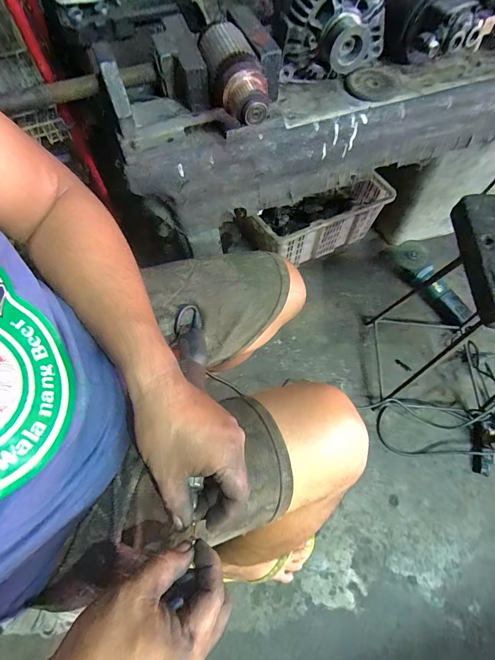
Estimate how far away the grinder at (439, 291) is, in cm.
104.3
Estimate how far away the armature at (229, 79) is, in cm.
47.7
